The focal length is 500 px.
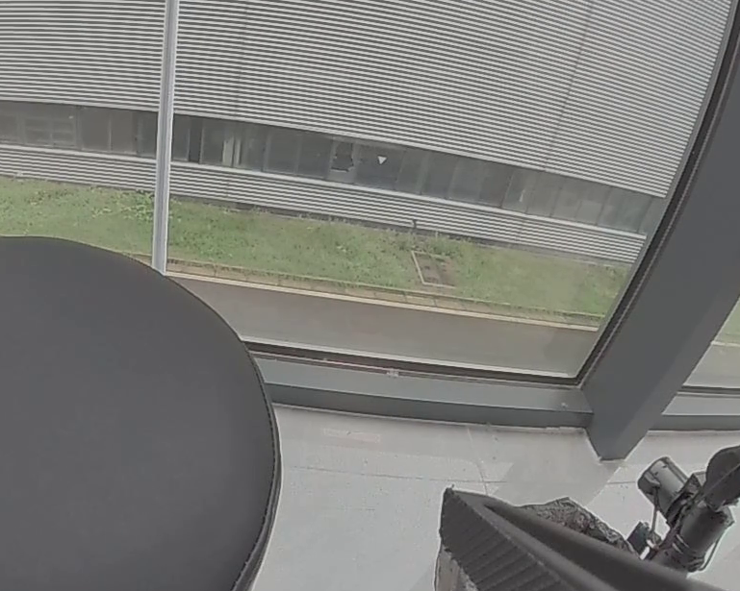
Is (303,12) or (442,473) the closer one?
(303,12)

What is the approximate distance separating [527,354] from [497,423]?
141 millimetres

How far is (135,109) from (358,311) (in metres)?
0.474

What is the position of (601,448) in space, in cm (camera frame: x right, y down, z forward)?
(43.7, 27.8, 92.3)

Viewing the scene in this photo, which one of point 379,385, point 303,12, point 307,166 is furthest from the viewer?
point 379,385

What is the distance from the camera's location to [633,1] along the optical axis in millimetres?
631

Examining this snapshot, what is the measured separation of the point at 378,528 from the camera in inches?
27.30

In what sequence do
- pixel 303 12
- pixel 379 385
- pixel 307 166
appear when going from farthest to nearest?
pixel 379 385, pixel 307 166, pixel 303 12

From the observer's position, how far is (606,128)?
733 millimetres

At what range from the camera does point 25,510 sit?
0.491 feet

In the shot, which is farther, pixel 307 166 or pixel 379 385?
pixel 379 385

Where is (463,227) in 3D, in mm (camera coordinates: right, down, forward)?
(145, -102, 786)

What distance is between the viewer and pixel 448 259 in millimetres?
814

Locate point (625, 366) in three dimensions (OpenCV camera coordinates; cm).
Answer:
(45.9, 12.8, 89.8)

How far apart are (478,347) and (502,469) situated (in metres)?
0.214

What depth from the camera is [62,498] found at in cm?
16.1

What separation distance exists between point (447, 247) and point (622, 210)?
1.001 feet

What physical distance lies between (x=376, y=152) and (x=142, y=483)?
1.925ft

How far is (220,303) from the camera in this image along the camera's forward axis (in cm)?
79.7

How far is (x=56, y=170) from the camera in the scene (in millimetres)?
599

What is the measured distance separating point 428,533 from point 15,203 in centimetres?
78.9

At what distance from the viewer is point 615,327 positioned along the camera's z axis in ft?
3.055

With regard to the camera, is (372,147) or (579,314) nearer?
(372,147)
